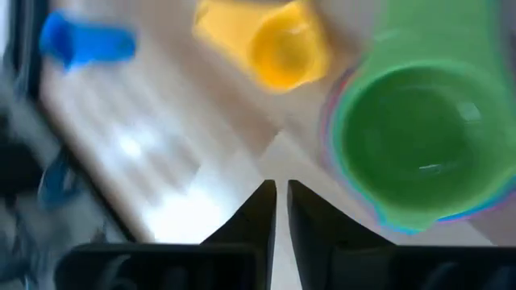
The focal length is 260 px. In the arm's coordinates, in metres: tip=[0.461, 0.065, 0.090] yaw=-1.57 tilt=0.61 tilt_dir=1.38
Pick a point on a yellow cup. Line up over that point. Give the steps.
Yellow cup: pixel (268, 35)
Going straight down, the gripper lands at: (351, 147)
Gap right in the image ≈ -0.057 m
Gap up in the image ≈ 0.078 m
Image right, in the arm's axes = (cos(yaw), sin(yaw)) = (cos(-1.57), sin(-1.57)) = (0.001, -1.000)
Image up, in the arm's axes = (-sin(yaw), cos(yaw)) = (1.000, 0.001)
Move = gap right × image right + gap up × image up = -0.057 × (0.001, -1.000) + 0.078 × (1.000, 0.001) = (0.078, 0.057) m
Target = tip + move = (0.461, 0.065) + (0.078, 0.057) = (0.539, 0.122) m
Distance to move = √(0.078² + 0.057²) = 0.097 m
Lined up before the move (within 0.02 m)? 0.097 ≥ 0.02, so no
